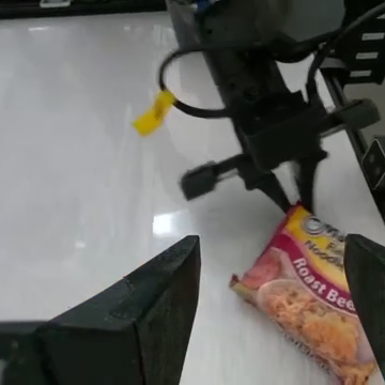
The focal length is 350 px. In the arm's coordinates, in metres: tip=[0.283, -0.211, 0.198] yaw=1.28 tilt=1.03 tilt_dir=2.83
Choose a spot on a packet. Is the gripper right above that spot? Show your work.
Packet: pixel (314, 294)
Spot straight below the gripper: (246, 384)
Offset right in the image ≈ 0.050 m
Offset up in the image ≈ 0.055 m
Image right, in the arm's axes = (cos(yaw), sin(yaw)) = (cos(1.28), sin(1.28)) = (0.287, 0.958)
Image up, in the arm's axes = (-sin(yaw), cos(yaw)) = (-0.958, 0.287)
Move = offset right × image right + offset up × image up = 0.050 × (0.287, 0.958) + 0.055 × (-0.958, 0.287) = (-0.038, 0.064) m
New position = tip + move = (0.283, -0.211) + (-0.038, 0.064) = (0.245, -0.147) m
Length of the move = √((-0.038)² + 0.064²) = 0.074 m
Lined up (within 0.02 m)? 0.074 ≥ 0.02, so no
